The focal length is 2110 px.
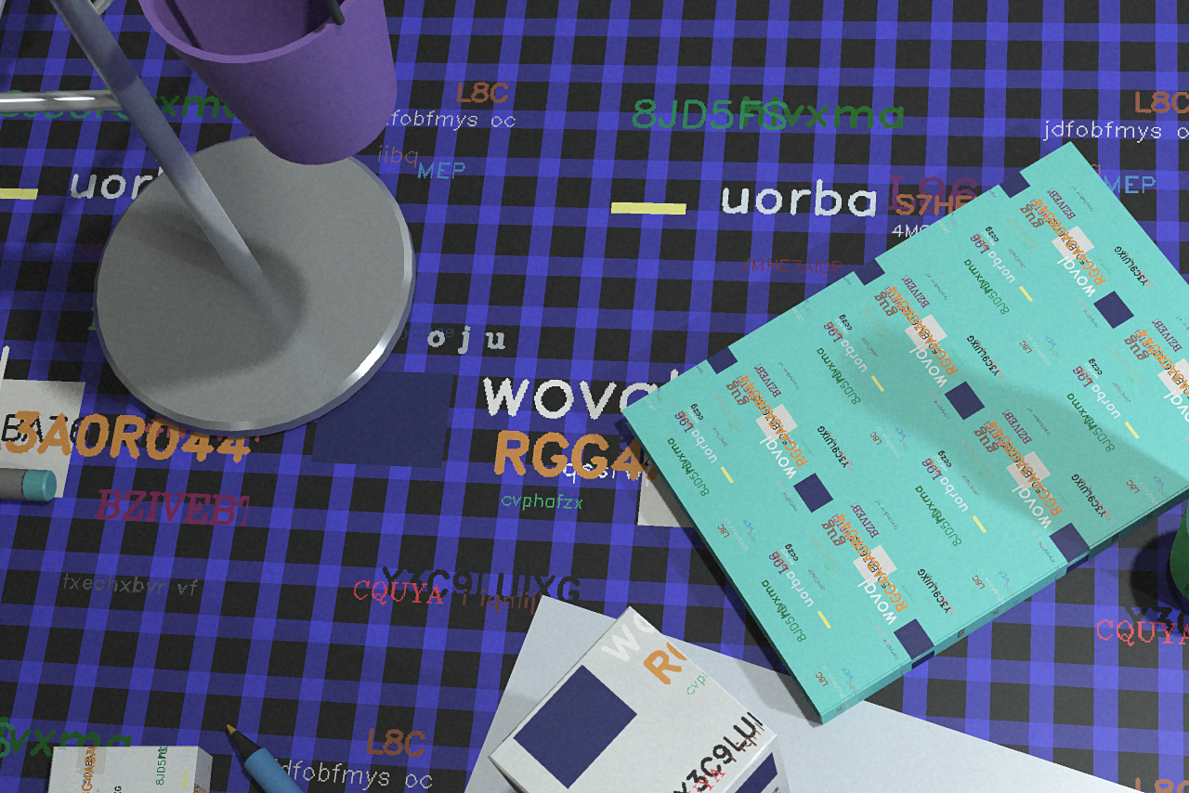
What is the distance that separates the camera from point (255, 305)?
3.223 feet

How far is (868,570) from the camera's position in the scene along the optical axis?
2.923 ft

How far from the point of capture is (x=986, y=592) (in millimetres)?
880

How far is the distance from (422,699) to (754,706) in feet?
0.473

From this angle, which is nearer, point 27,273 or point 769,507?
point 769,507

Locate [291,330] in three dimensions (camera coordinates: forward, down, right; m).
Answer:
(0.975, -0.031, -0.140)

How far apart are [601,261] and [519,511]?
0.418 feet

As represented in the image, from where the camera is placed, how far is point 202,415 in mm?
964

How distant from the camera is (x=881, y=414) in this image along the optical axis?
0.917m

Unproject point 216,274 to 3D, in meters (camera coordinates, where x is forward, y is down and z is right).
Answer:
(0.992, -0.058, -0.178)

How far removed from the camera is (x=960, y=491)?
89.9cm

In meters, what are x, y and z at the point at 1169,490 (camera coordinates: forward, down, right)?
(0.886, 0.040, 0.242)

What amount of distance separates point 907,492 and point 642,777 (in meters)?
0.261

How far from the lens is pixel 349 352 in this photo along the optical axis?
96.6cm

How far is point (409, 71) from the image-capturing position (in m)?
1.037

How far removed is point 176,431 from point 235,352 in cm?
4.6

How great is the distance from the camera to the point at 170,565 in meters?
0.953

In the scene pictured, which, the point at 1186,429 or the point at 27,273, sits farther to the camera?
the point at 27,273

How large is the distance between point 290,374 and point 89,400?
0.334ft

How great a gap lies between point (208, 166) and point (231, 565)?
200 millimetres
